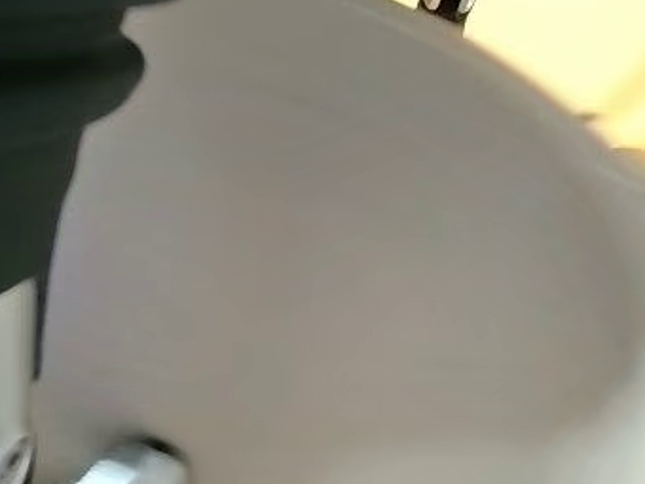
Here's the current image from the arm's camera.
Give me the range from the camera to the spot at [35, 238].
1. 7 centimetres
2. 11 centimetres
3. 4 centimetres
Answer: 1. 7 centimetres
Which is closer to the camera if you compare the spot at [600, 410] and the spot at [129, 2]?
1. the spot at [129, 2]
2. the spot at [600, 410]
Answer: 1. the spot at [129, 2]
Report the point-to-point distance between the spot at [636, 418] and the spot at [613, 458]. (Unit: centimetres)
Answer: 1 centimetre.
What's the 3D distance the spot at [129, 2] to the spot at [35, 238] in centimetres?
Answer: 3 centimetres.
Give an estimate of the distance between the spot at [16, 219] and the spot at [600, 410].
1. 8 centimetres
2. 13 centimetres
Answer: 2. 13 centimetres
How far does the spot at [636, 418] lie from the point of view of this shot?
1. 14 centimetres
2. 7 centimetres
Answer: 1. 14 centimetres
